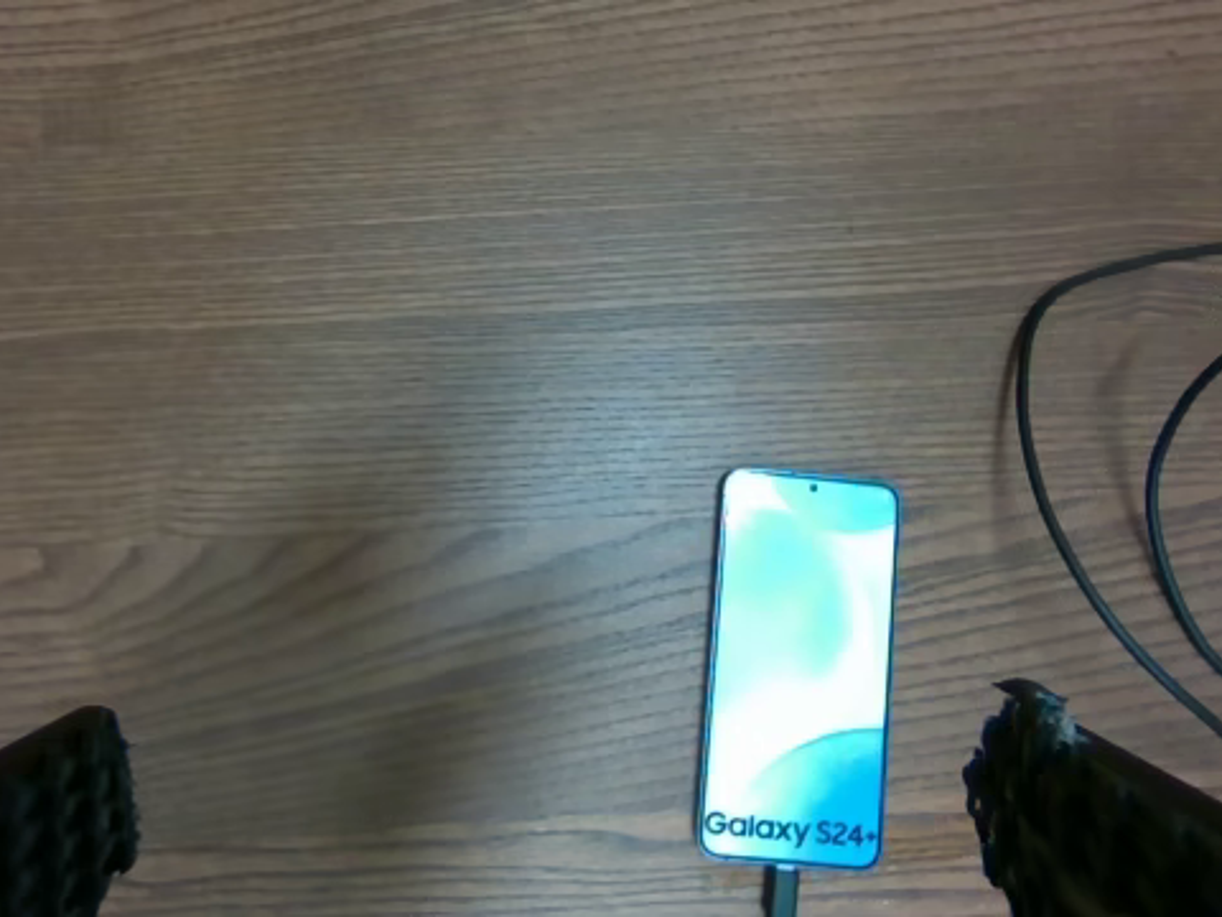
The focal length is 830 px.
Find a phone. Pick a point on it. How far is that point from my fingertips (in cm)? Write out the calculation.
Where the fingertips would meet: pixel (520, 753), depth ≈ 9.5 cm
Phone: pixel (795, 711), depth ≈ 33.8 cm
Ahead = object depth − fingertip depth = 33.8 − 9.5 = 24.3 cm
Right of the fingertips ≈ 11.0 cm
Down from the fingertips ≈ 6.9 cm
Total distance = √(ahead² + right² + down²) = √(24.3² + 11.0² + 6.9²) = 27.6 cm
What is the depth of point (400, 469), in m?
0.350
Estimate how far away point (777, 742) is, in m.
0.337
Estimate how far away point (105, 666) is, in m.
0.336
